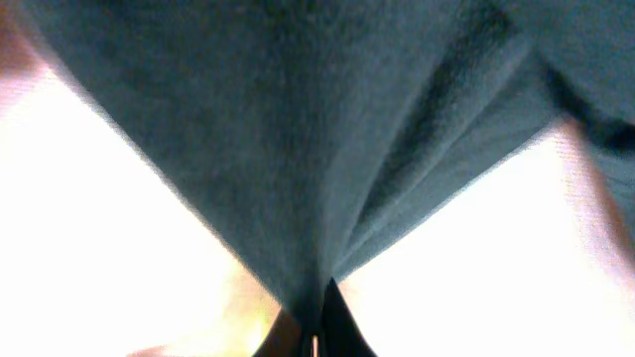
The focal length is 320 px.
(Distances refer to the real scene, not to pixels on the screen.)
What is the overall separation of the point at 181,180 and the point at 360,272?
0.10 m

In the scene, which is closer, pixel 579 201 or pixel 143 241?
pixel 579 201

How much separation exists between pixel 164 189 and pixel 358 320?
140 mm

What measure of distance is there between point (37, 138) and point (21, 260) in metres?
0.09

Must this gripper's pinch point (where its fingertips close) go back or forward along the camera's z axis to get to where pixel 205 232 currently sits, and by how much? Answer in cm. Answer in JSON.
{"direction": "forward", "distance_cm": 6.5}

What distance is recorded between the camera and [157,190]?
14.5 centimetres

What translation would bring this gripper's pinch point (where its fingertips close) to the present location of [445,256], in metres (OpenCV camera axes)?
(0.067, 0.006, 0.071)

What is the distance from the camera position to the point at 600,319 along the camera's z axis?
19.5 centimetres

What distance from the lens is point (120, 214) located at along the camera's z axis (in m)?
0.15

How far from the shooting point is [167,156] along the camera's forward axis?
13.6 centimetres

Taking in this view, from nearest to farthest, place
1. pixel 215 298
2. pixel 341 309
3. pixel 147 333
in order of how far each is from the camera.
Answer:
pixel 341 309
pixel 215 298
pixel 147 333

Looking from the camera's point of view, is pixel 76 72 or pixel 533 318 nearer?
pixel 76 72

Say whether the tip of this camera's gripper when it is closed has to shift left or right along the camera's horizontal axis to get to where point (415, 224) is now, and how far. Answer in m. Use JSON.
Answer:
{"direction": "right", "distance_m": 0.047}

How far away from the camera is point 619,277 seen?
0.17 metres

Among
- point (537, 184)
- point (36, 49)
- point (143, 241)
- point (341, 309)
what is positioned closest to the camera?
point (341, 309)

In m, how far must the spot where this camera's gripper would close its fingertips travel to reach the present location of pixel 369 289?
0.10

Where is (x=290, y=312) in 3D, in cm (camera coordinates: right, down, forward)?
(-0.6, 2.9, 7.0)

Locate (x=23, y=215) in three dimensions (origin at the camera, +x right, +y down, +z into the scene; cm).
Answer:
(-14.4, 1.8, 15.6)

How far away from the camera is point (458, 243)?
16.0cm

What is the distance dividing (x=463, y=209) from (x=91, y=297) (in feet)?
0.71

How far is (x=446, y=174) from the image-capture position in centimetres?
13.9

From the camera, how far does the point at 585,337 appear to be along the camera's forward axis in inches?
8.15

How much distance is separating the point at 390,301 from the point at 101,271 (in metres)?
0.17

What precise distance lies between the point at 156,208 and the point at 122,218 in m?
0.02

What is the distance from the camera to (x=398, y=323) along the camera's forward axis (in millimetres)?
203

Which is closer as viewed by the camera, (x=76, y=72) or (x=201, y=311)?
(x=76, y=72)

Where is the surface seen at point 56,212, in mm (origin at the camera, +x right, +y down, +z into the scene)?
(-127, 16, 154)
